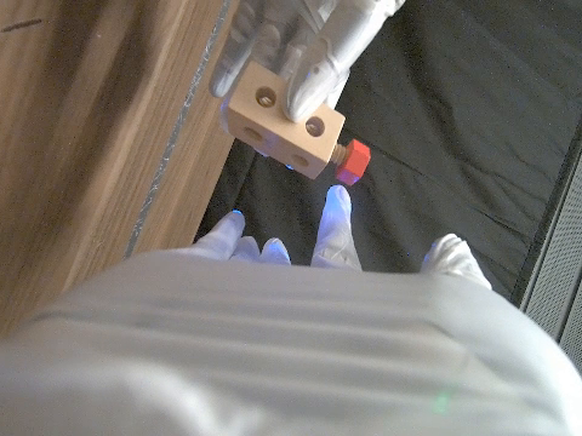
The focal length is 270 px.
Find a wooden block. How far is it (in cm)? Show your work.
Position in the image: (298, 143)
Edge pixels: (233, 92), (331, 152)
Apparent size = √((331 - 233)² + (152 - 92)²) = 115 px
Real size ≈ 6.3 cm
Distance from the camera = focal length × real size / apparent size = 270 × 6.3 / 115 = 14.8 cm
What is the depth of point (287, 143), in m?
0.156
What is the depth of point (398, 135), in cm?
65.9
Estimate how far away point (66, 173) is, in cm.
19.8
